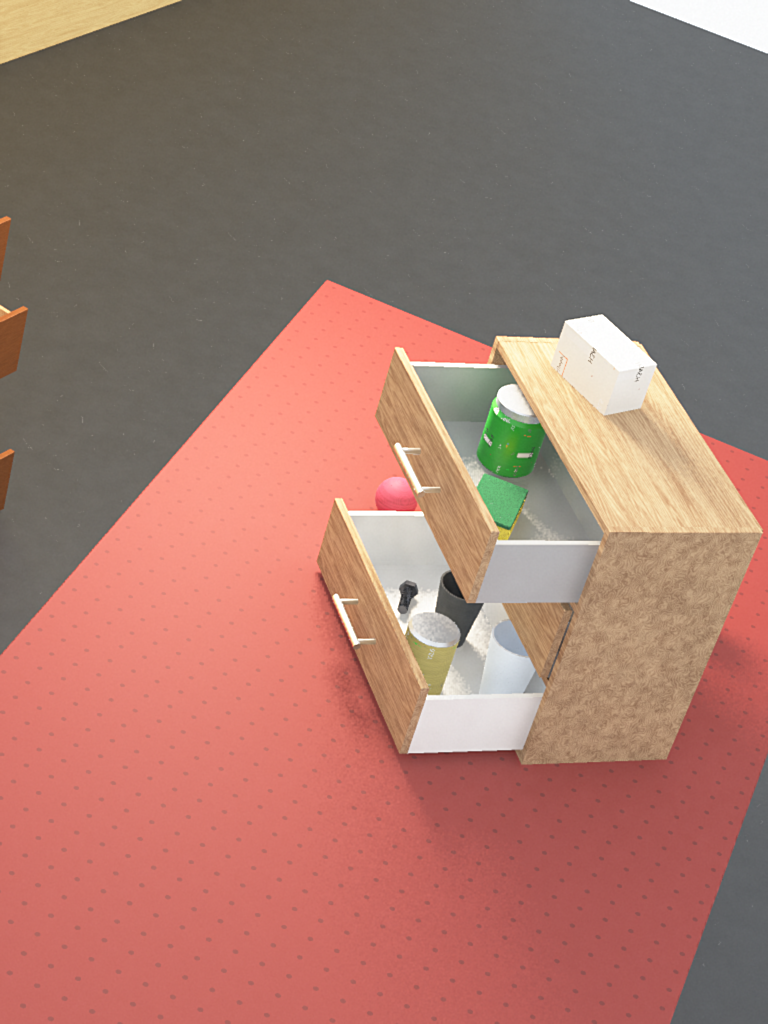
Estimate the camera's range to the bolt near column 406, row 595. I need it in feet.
Relative to the camera, the bolt near column 406, row 595 sits at a depth of 11.5 ft.
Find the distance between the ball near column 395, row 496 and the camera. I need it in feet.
The distance from the camera to the ball near column 395, row 496 is 12.0 ft.
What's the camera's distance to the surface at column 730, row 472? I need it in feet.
Measured from the camera, the surface at column 730, row 472 is 13.3 ft away.
